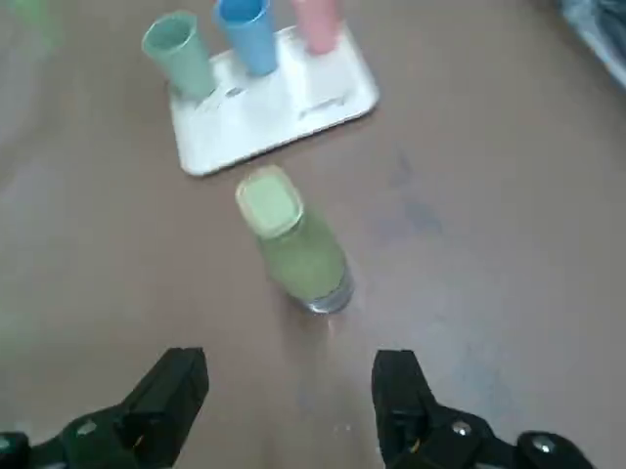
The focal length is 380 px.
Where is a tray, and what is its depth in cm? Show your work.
Position in the image: (250, 116)
Edges: (174, 129), (361, 57)
Apparent size = √((361 − 174)² + (129 − 57)²) = 200 px
Physical size ≈ 31.5 cm
Depth = focal length × physical size ÷ apparent size = 380 × 31.5 ÷ 200 = 59.9 cm
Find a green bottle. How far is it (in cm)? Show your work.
Position in the image: (303, 254)
Edges: (264, 259), (326, 224)
Apparent size = √((326 − 264)² + (259 − 224)²) = 71 px
Physical size ≈ 5.8 cm
Depth = focal length × physical size ÷ apparent size = 380 × 5.8 ÷ 71 = 31.0 cm
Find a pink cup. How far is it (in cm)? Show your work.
Position in the image: (318, 15)
Edges: (298, 28), (339, 22)
Apparent size = √((339 − 298)² + (28 − 22)²) = 41 px
Physical size ≈ 6.1 cm
Depth = focal length × physical size ÷ apparent size = 380 × 6.1 ÷ 41 = 56.5 cm
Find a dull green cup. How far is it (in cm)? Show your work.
Position in the image: (181, 33)
Edges: (158, 65), (206, 49)
Apparent size = √((206 − 158)² + (65 − 49)²) = 51 px
Physical size ≈ 7.4 cm
Depth = focal length × physical size ÷ apparent size = 380 × 7.4 ÷ 51 = 55.1 cm
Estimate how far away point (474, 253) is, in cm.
44.4
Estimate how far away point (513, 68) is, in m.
0.53
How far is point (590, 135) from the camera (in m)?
0.47
